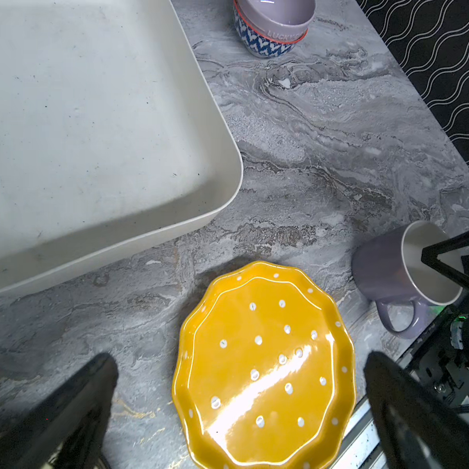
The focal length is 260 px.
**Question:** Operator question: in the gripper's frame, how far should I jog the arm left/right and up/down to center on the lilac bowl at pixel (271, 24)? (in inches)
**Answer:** 1.7 in right / 5.9 in up

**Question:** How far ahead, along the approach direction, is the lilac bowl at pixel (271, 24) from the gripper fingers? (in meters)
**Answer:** 0.358 m

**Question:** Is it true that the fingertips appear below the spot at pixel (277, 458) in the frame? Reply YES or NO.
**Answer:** NO

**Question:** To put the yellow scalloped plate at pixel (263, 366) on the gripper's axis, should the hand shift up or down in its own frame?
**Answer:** Down

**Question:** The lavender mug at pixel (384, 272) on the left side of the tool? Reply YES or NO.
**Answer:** NO

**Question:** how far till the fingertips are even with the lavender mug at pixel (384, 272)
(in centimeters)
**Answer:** 18.1 cm

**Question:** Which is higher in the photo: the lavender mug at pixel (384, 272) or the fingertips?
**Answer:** The lavender mug at pixel (384, 272)

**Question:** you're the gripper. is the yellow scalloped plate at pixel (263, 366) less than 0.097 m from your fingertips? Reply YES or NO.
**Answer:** NO

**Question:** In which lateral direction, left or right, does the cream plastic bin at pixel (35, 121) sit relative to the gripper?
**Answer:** Left

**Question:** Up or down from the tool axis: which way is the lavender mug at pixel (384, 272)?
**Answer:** Down

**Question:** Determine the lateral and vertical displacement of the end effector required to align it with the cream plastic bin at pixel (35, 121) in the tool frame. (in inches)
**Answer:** 8.9 in left / 2.0 in up

